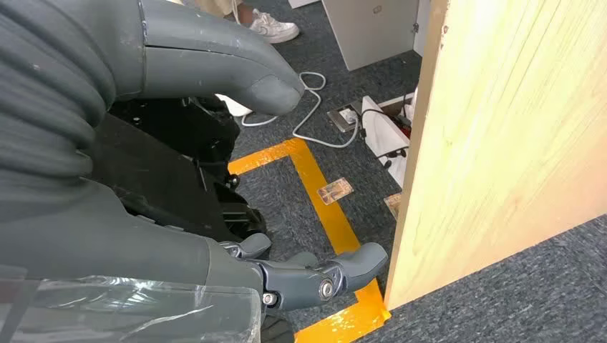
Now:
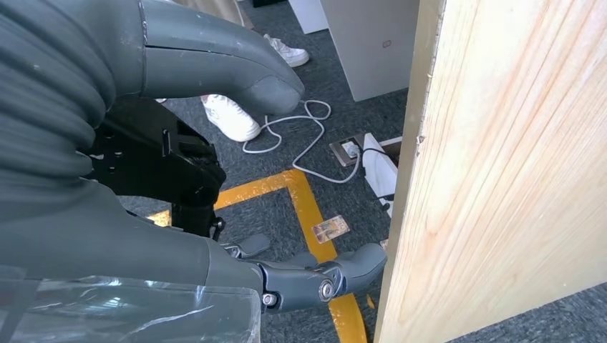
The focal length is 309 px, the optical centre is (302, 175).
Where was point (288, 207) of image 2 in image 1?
[292, 174]
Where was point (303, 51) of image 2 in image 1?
[292, 25]
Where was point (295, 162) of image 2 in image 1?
[295, 131]
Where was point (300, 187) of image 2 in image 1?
[302, 154]
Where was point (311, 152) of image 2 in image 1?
[309, 121]
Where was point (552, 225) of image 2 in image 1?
[551, 141]
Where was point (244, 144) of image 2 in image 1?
[243, 118]
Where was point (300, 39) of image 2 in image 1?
[288, 14]
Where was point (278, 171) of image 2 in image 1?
[279, 141]
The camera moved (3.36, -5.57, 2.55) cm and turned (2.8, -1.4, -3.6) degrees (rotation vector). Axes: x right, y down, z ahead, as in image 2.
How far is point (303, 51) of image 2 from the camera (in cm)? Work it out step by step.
Same point in image 1: (292, 25)
Lens distortion: small
Corrected for the turn = (292, 25) rotated by (-2.8, 1.4, 3.6) degrees = (308, 43)
Disparity in y = 43 - 51 = -8 px, too small to triangulate
Depth by eye ≈ 158.6 cm
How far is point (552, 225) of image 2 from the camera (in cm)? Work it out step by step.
Same point in image 1: (551, 141)
Lens distortion: small
Corrected for the turn = (551, 141) rotated by (-2.8, 1.4, 3.6) degrees = (564, 172)
Disparity in y = 172 - 225 = -53 px
Pixels from centre = 172 - 175 = -3 px
Depth = (focal length * move down - pixels from centre * move ahead) / disparity = (309 * (-5.57) - (-3) * 2.55) / (-53) = (-1721.13 - (-7.65)) / (-53) = -1713.48 / (-53) = 32.3 cm
